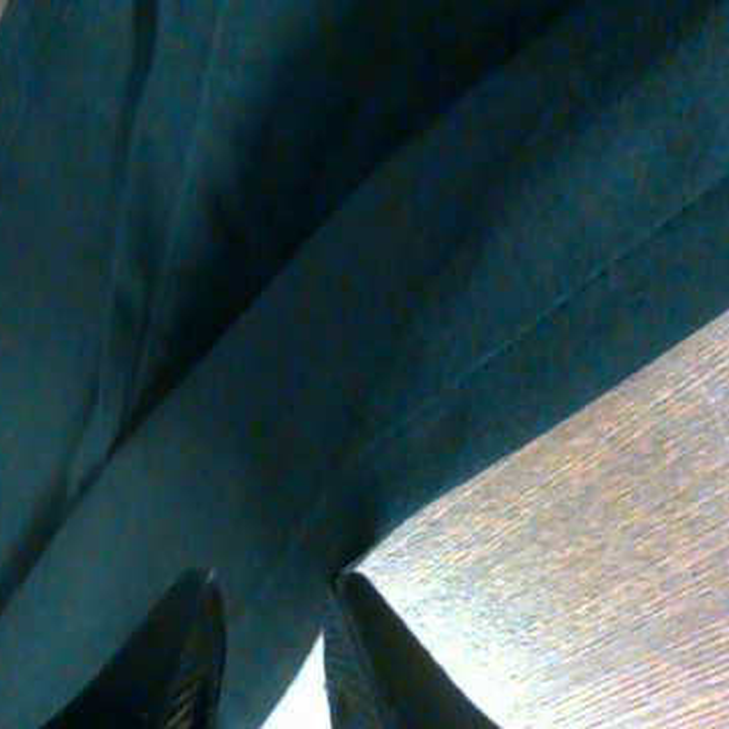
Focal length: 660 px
* **the dark seat fabric at [325, 229] from fingertips, gripper axes (cm; use signs: + is right and up and forward):** [+1, +4, +8]
